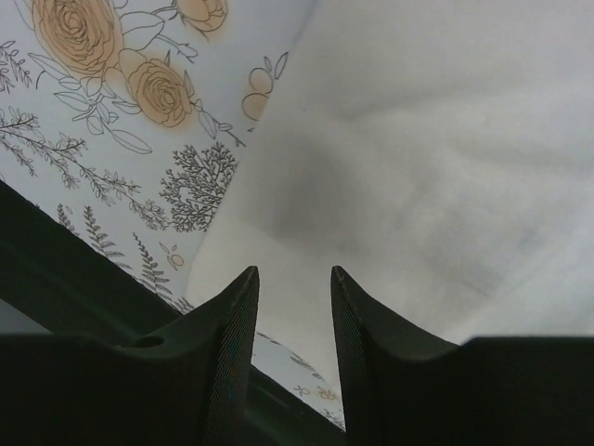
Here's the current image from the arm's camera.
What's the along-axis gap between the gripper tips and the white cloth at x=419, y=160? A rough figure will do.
24 mm
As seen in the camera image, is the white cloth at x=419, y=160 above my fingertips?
yes
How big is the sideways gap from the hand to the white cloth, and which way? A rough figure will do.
47 mm right
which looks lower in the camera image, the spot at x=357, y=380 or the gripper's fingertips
the spot at x=357, y=380
